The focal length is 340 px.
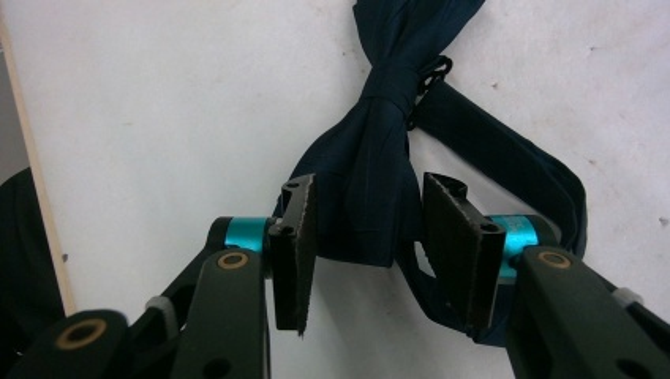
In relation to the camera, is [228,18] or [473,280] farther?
[228,18]

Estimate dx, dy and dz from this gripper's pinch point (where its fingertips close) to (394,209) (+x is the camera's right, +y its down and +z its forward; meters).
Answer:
(0.007, -0.001, -0.020)

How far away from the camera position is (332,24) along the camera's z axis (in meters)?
0.148

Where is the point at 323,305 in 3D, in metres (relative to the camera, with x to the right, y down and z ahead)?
(-0.004, 0.041, 0.120)

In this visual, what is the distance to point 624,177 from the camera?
0.115m

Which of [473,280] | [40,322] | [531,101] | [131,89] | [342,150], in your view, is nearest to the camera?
[473,280]

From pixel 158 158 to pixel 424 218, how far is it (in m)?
0.113

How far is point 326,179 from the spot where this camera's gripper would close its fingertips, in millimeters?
17

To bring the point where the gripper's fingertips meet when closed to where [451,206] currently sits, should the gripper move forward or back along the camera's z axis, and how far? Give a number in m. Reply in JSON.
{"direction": "back", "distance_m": 0.030}

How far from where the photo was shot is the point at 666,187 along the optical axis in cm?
11.2

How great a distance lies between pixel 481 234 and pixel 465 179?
0.059 meters

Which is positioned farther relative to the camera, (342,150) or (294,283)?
(342,150)

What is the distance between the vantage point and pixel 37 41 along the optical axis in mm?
173

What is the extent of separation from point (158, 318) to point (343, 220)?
51mm

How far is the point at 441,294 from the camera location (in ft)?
0.315

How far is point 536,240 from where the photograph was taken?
0.244 feet

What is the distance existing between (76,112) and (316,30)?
0.386 feet

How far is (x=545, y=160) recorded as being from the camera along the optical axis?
3.89 inches

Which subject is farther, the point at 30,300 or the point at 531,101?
the point at 30,300

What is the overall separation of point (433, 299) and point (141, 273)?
11.0 centimetres

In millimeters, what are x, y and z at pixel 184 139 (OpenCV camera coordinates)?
(-64, -21, 146)

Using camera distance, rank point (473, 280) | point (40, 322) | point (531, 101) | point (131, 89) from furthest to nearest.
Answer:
point (40, 322)
point (131, 89)
point (531, 101)
point (473, 280)

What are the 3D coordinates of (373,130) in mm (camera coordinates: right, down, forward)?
(11, -17, 98)

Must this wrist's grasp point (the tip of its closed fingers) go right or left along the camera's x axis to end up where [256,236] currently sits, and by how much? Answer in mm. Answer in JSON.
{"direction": "left", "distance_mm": 26}

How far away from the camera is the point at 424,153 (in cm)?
12.8

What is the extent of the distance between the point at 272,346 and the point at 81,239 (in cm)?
9.3

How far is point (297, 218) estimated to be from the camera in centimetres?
7.7
